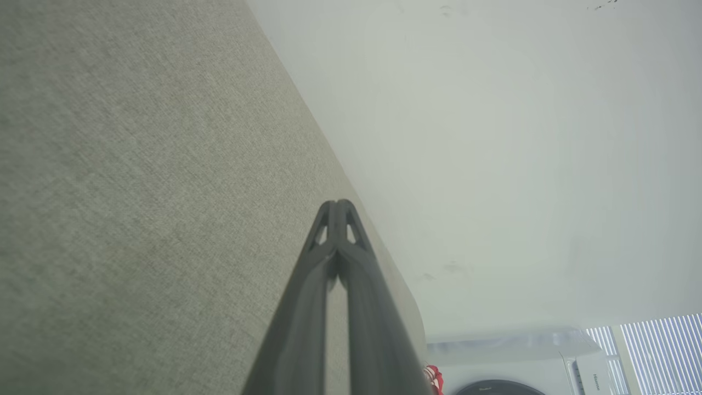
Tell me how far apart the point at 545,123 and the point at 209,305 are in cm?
70.2

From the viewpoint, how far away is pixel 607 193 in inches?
26.79

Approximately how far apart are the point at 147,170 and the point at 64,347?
91 millimetres

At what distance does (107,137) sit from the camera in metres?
0.137

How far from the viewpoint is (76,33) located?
0.137 meters

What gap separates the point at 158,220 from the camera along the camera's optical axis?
0.490 feet

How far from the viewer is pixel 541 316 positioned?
0.976 meters

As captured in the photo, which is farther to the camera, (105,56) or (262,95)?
(262,95)

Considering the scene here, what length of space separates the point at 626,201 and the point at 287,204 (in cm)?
90.7

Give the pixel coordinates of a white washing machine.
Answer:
(509, 365)

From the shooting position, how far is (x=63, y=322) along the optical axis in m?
0.104

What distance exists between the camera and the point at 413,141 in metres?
0.636

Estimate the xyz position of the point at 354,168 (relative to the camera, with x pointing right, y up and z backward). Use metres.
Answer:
(0.012, 0.048, -0.693)

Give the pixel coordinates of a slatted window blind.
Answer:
(658, 351)

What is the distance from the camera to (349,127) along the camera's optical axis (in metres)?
0.627

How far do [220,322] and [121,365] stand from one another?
0.179 feet

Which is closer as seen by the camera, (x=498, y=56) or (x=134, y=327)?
(x=134, y=327)

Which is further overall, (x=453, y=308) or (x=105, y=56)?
(x=453, y=308)

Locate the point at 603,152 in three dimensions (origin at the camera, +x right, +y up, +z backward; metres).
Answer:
(0.598, 0.082, -0.613)
